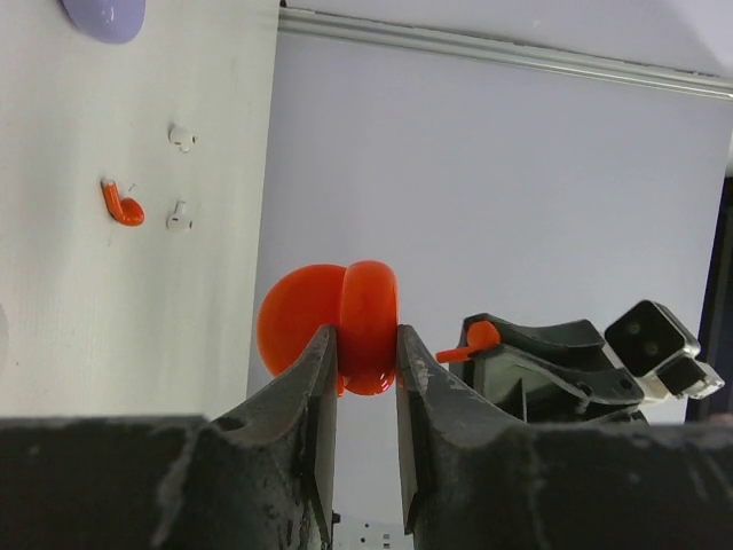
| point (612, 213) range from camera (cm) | 89 |
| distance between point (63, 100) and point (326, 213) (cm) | 64 |
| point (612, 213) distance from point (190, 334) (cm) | 82 |
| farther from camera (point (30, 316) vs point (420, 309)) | point (420, 309) |
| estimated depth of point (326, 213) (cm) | 82 |
